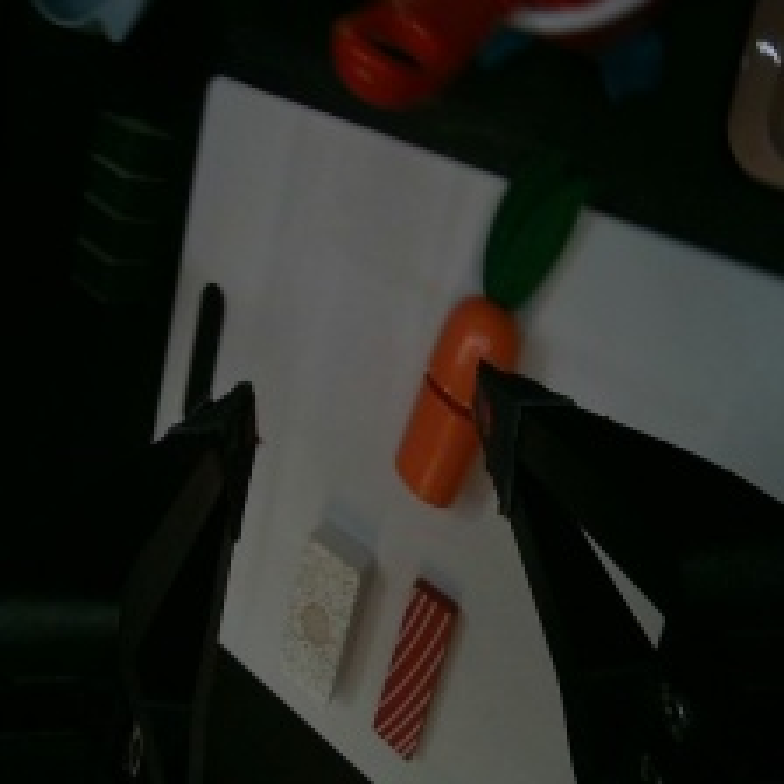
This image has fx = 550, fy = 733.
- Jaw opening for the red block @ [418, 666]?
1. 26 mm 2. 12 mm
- 1. 26 mm
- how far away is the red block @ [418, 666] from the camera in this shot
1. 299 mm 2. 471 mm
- 1. 299 mm
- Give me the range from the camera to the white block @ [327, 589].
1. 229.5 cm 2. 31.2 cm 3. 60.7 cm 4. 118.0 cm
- 2. 31.2 cm
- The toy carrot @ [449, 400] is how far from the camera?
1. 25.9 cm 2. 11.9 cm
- 1. 25.9 cm
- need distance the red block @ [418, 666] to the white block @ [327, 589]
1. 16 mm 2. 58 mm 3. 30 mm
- 2. 58 mm
